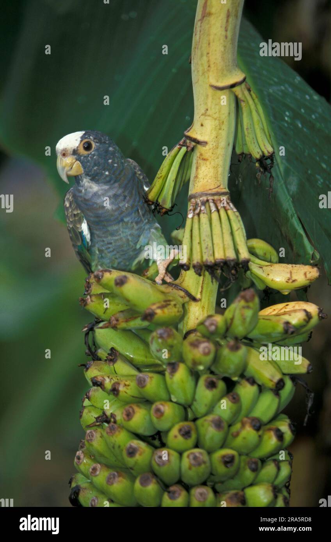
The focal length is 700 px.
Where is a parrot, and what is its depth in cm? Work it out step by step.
Pixel: (107, 205)
Opposite edges: (75, 132), (158, 283)
Span in the image = sqrt((158 - 75)**2 + (283 - 132)**2) = 172 px
Physical span ~ 18.1 cm
Depth = focal length * physical span / span in the image = 700 * 18.1 / 172 = 73.7 cm
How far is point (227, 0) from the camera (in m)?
0.587
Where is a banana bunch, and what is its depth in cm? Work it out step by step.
Pixel: (185, 402)
Opposite edges: (133, 506), (248, 289)
Span in the image = sqrt((248 - 133)**2 + (506 - 289)**2) = 246 px
Physical span ~ 19.7 cm
Depth = focal length * physical span / span in the image = 700 * 19.7 / 246 = 56.1 cm
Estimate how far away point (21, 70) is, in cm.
87.3
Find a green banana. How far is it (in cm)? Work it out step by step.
Pixel: (132, 289)
Opposite edges: (94, 273), (177, 298)
Span in the image = sqrt((177 - 94)**2 + (298 - 273)**2) = 87 px
Physical span ~ 6.9 cm
Depth = focal length * physical span / span in the image = 700 * 6.9 / 87 = 55.5 cm
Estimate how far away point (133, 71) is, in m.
0.823
